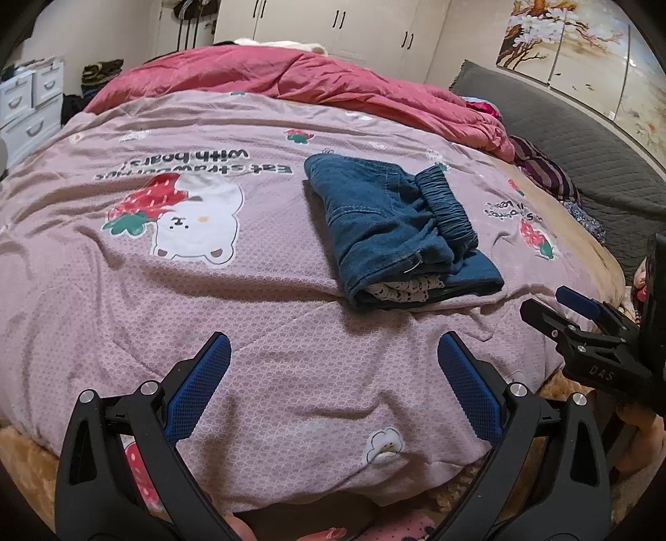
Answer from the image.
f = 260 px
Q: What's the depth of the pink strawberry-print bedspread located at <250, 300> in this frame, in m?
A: 0.168
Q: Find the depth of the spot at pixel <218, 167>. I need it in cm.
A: 28.6
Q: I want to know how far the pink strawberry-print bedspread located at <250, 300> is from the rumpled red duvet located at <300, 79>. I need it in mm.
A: 802
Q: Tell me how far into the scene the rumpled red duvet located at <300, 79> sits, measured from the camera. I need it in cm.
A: 66.7
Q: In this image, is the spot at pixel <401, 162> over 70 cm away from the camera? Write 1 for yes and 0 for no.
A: 0
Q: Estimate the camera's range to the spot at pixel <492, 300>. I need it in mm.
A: 209
